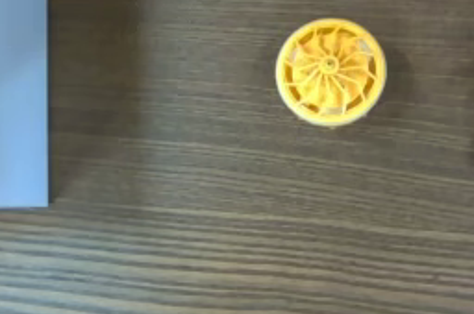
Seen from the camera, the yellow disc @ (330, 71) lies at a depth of 282 mm.
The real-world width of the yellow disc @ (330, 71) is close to 51 mm.
